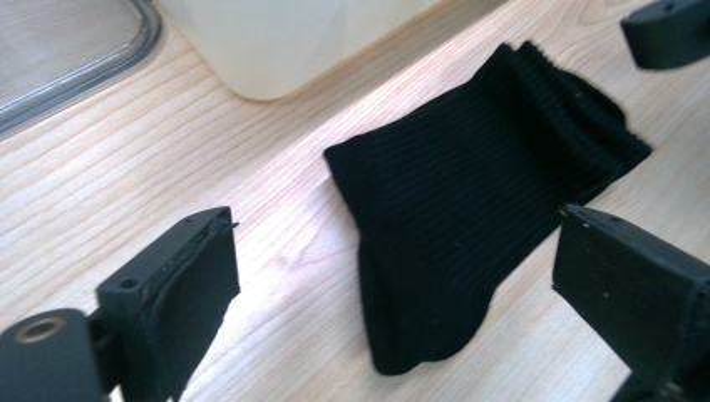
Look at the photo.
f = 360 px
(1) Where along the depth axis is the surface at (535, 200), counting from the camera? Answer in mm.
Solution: 179 mm.
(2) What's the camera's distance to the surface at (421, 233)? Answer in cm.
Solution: Roughly 16.4 cm from the viewpoint.
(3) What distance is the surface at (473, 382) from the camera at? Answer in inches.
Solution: Looks like 5.9 in.
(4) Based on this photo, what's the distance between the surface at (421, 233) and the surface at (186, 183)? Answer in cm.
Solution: It's about 11.3 cm.
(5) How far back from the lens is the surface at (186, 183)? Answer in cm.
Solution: 17.3 cm.
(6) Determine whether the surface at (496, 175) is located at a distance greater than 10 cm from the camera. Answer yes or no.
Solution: Yes.
